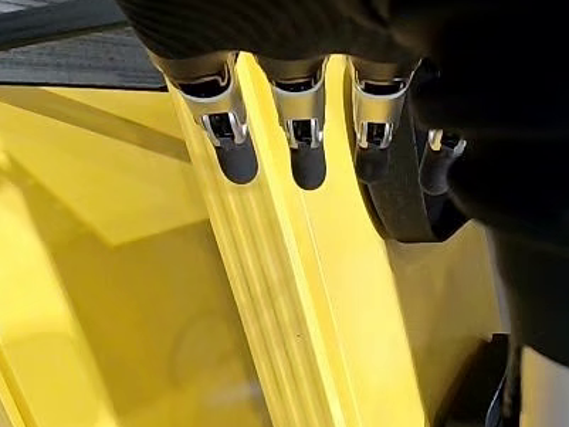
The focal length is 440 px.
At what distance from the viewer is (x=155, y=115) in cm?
62.9

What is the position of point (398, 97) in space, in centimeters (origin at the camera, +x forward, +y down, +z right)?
(13.6, -3.4, 3.4)

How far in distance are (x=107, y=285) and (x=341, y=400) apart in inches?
15.09

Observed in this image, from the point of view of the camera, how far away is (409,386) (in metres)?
0.289

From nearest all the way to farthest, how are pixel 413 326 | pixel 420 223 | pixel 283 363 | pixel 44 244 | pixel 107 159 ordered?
pixel 283 363
pixel 420 223
pixel 413 326
pixel 44 244
pixel 107 159

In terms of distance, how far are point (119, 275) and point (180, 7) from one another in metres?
0.498

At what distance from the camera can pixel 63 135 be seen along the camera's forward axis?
52.3 centimetres

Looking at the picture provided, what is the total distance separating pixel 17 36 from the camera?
0.432 meters

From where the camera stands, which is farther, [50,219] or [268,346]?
[50,219]

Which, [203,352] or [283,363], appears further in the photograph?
[203,352]

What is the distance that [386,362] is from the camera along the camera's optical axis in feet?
0.884

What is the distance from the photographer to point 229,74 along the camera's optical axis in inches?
4.81

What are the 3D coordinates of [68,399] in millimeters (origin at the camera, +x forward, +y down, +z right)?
(463, 195, -226)

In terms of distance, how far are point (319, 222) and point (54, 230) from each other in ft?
1.196

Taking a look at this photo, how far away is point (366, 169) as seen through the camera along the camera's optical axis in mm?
170

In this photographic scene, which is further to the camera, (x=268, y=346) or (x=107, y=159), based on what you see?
(x=107, y=159)

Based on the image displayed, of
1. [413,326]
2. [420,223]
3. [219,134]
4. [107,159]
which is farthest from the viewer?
[107,159]

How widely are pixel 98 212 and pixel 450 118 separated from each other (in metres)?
0.529

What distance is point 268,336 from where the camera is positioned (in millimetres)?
227

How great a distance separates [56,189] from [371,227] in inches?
14.45

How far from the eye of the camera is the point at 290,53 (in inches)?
3.67

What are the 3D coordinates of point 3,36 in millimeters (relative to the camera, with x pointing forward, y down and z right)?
(430, -145, -235)

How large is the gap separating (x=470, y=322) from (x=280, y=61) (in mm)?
392
